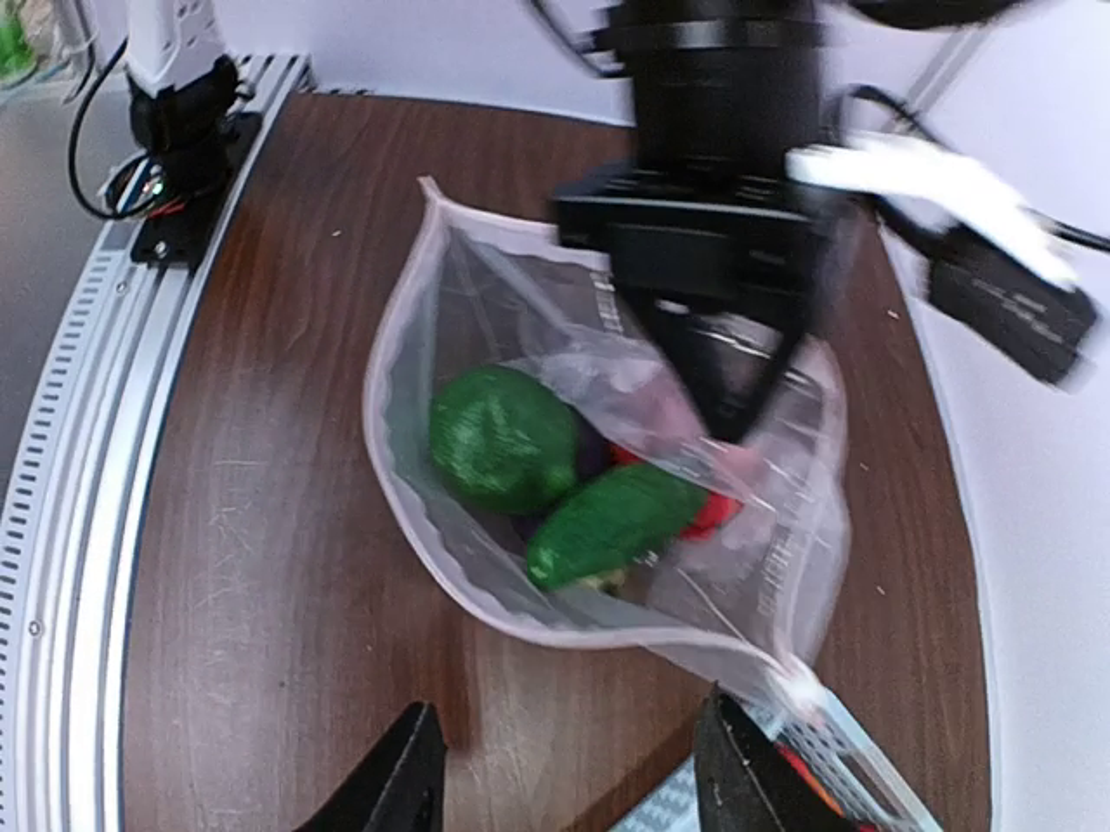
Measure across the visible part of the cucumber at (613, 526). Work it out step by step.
Real size: about 4.0 cm
Opposite edges: (588, 484), (633, 558)
Apparent size = sqrt((633 - 588)^2 + (558 - 484)^2) = 87 px
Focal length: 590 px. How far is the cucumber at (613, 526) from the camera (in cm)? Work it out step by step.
Distance from the camera = focal length * real size / apparent size = 590 * 4.0 / 87 = 27.1 cm
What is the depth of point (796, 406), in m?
0.189
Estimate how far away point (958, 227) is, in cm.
11.9
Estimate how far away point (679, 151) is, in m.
0.135
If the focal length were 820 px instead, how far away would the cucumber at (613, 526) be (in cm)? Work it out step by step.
Distance from the camera = focal length * real size / apparent size = 820 * 4.0 / 87 = 37.7 cm
